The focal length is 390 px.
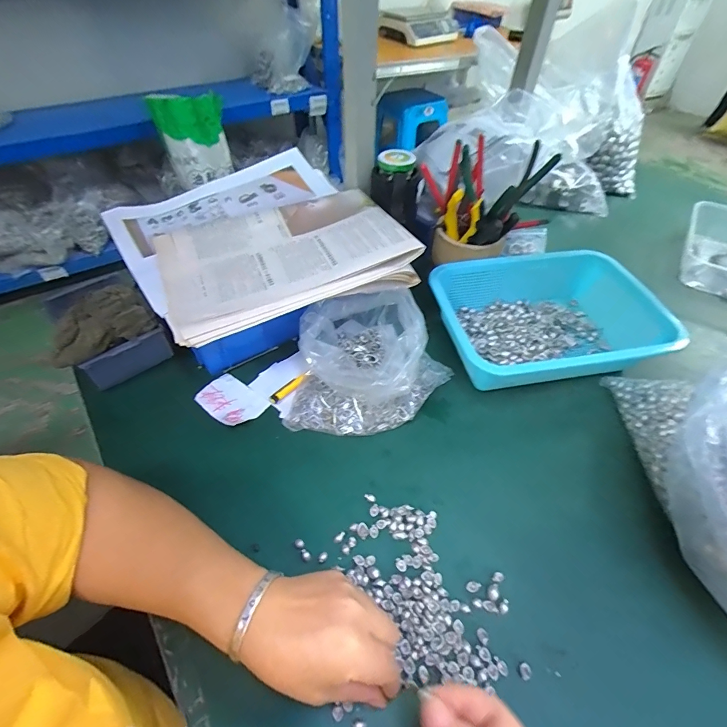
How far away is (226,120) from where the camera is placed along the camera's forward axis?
1740mm

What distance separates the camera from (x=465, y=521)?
0.375m

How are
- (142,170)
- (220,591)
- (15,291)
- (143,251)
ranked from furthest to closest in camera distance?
(142,170)
(15,291)
(143,251)
(220,591)

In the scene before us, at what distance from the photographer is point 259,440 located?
41.7 centimetres

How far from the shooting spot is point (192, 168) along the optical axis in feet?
4.970

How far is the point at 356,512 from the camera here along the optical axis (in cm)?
36.8

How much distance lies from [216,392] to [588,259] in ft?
1.704

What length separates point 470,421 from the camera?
1.464 ft

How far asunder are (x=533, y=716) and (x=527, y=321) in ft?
1.372

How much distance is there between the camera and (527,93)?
0.624 meters

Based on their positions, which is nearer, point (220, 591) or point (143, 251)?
point (220, 591)

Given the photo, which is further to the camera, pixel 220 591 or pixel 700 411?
pixel 700 411

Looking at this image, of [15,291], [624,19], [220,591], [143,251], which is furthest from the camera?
[15,291]

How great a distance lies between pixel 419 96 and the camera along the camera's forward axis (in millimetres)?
2198

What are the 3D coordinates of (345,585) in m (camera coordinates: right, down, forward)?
(-0.013, 0.161, 0.277)

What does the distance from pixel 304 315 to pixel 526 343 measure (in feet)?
0.946

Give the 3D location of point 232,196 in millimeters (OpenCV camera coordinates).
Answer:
(-189, -241, 556)

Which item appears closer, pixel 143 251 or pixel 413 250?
pixel 413 250

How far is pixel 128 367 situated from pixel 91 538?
23.6cm

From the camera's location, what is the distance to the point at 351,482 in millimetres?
387

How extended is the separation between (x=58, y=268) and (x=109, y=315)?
2.034 meters

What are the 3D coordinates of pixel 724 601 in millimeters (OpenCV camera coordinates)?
(286, 189, 303)

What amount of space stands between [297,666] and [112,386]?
1.233 ft
